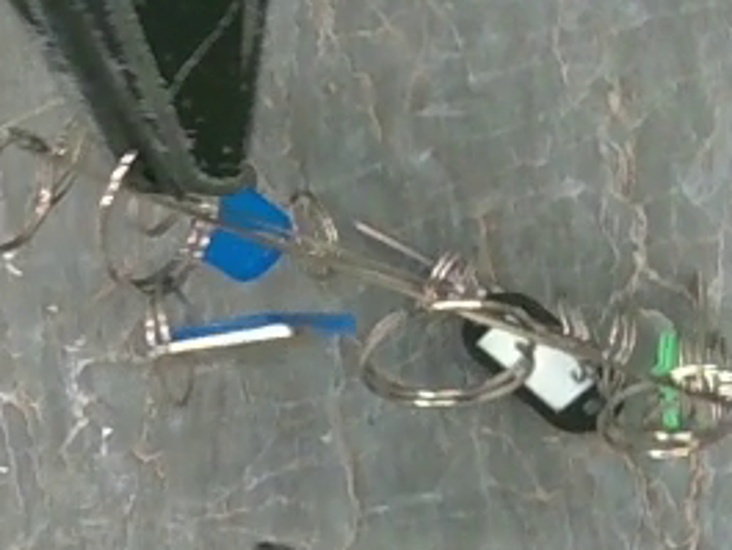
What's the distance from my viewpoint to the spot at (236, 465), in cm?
36.7 centimeters
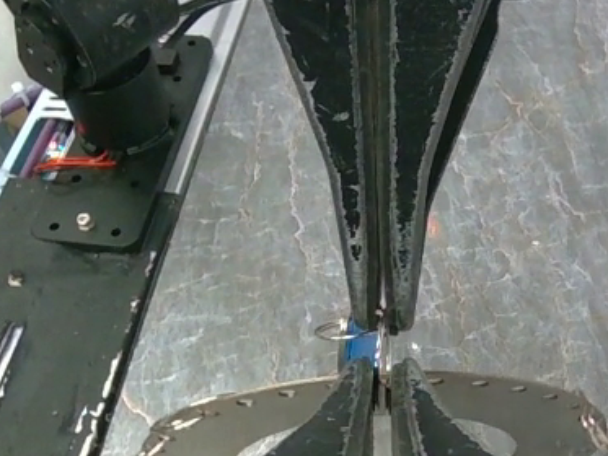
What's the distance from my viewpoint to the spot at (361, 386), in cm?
12.3 centimeters
